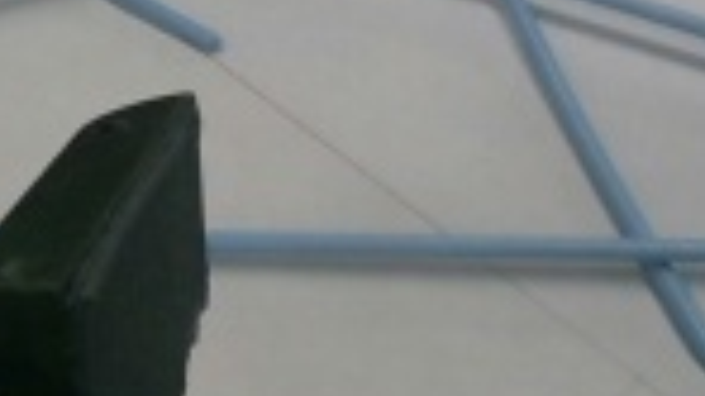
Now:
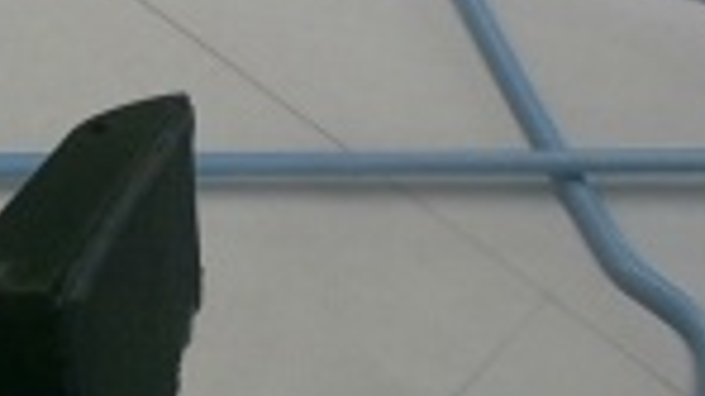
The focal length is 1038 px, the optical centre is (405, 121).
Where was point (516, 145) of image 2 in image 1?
[605, 232]
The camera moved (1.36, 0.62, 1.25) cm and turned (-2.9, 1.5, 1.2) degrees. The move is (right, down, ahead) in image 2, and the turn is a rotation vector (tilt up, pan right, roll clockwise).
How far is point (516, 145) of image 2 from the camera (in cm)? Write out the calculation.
In image 1: (605, 232)
Lens distortion: small
With the camera's turn undone = (605, 232) rotated by (2.9, -1.5, -1.2) degrees = (578, 175)
Parallax in x = 578 - 516 = 62 px
Pixels from centre = 578 - 405 = 173 px
Depth = (focal length * move right - pixels from centre * move ahead) / parallax = (1038 * 1.36 - 173 * 1.25) / 62 = (1411.68 - 216.25) / 62 = 1195.43 / 62 = 19.3 cm
